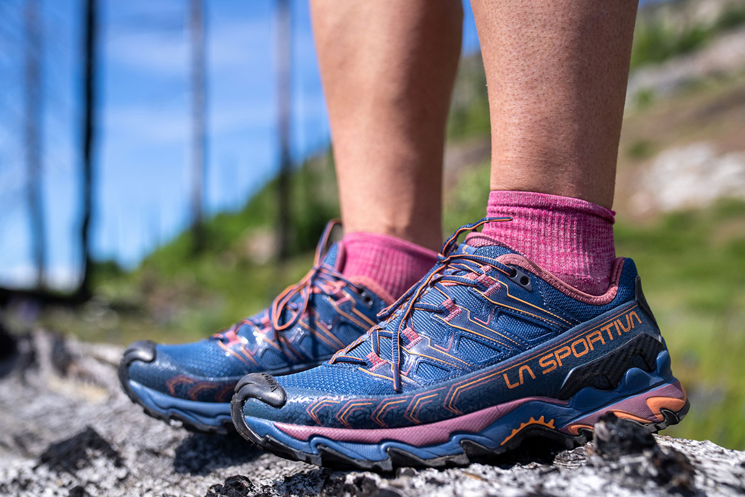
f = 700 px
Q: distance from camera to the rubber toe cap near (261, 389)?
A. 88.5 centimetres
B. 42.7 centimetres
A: B. 42.7 centimetres
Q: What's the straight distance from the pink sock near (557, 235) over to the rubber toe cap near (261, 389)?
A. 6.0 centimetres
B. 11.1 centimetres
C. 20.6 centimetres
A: C. 20.6 centimetres
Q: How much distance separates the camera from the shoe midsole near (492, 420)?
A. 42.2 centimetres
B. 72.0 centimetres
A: A. 42.2 centimetres
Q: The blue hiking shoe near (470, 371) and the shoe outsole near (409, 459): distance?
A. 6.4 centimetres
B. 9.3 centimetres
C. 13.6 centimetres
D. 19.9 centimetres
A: A. 6.4 centimetres
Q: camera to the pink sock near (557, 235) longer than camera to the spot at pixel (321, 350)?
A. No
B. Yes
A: A. No
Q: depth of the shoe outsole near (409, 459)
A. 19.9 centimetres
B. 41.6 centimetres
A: B. 41.6 centimetres
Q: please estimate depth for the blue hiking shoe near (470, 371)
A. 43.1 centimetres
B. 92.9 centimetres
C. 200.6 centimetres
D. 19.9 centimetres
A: A. 43.1 centimetres
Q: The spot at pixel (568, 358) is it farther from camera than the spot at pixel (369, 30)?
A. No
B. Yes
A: A. No
